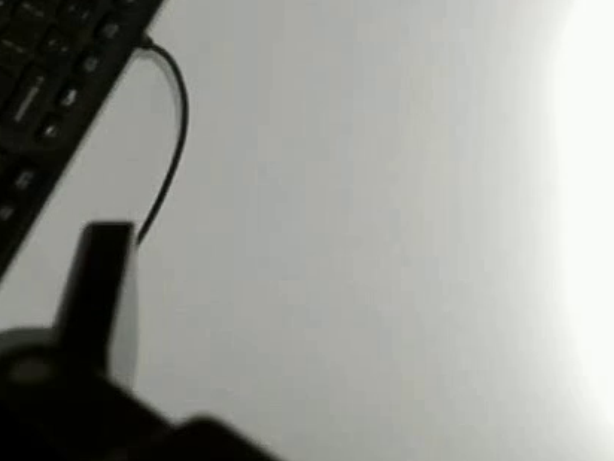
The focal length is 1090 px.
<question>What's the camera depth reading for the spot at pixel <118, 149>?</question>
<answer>55.8 cm</answer>
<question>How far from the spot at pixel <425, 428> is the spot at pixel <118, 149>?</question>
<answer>32.8 cm</answer>
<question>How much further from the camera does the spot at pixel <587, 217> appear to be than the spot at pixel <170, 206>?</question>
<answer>16.7 cm</answer>
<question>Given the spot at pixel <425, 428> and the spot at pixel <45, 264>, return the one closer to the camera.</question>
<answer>the spot at pixel <45, 264></answer>
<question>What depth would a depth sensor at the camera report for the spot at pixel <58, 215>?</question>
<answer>55.9 cm</answer>
